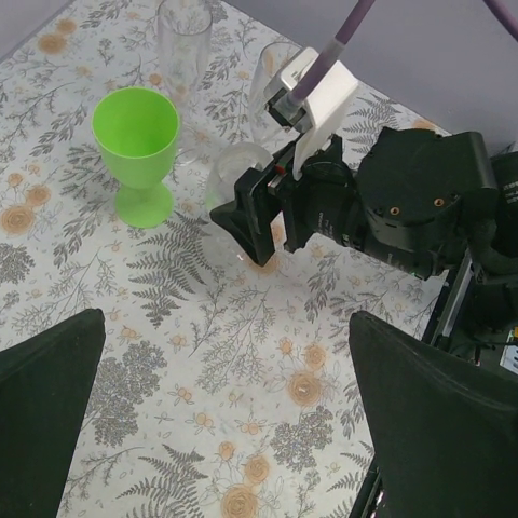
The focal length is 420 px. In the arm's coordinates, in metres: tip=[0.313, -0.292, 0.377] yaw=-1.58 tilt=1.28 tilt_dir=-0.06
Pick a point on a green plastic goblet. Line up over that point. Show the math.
Green plastic goblet: at (135, 119)
Going straight down, the gripper lands at: (174, 402)
Error right in the image: about -0.063 m
Error up in the image: about 0.274 m
Image right, in the arm's axes = (cos(yaw), sin(yaw)) = (cos(-1.58), sin(-1.58)) = (-0.009, -1.000)
Image up, in the arm's axes = (-sin(yaw), cos(yaw)) = (1.000, -0.009)
Move = error right * image right + error up * image up = -0.063 * (-0.009, -1.000) + 0.274 * (1.000, -0.009) = (0.275, 0.061) m
Target = tip + move = (0.313, -0.292) + (0.275, 0.061) = (0.588, -0.231) m
Distance to move = sqrt(0.275^2 + 0.061^2) = 0.282 m
Already lined up (within 0.02 m)? 0.282 >= 0.02, so no
